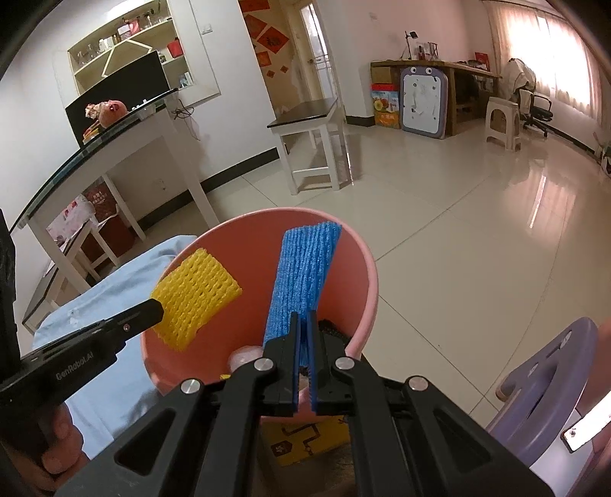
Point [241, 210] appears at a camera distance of 141.4 cm.
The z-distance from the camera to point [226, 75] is 134.3 cm.
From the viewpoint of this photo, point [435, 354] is 55.3 cm away.
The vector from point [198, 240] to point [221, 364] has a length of 15.8 cm.
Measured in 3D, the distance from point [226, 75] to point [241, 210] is 115.7 cm.
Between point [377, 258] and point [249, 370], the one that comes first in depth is point [249, 370].
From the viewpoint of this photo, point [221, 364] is 26.8 cm away.
